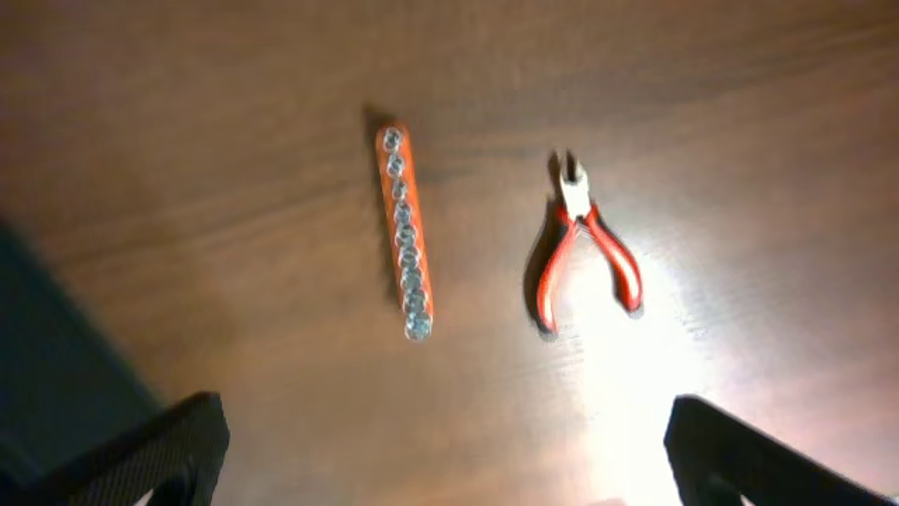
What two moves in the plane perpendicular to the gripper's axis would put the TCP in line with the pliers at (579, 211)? 7.9 cm right, then 2.0 cm down.
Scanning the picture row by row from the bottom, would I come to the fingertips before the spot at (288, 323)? Yes.
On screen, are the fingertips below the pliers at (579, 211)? Yes.
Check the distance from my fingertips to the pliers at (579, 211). 20.3 cm.
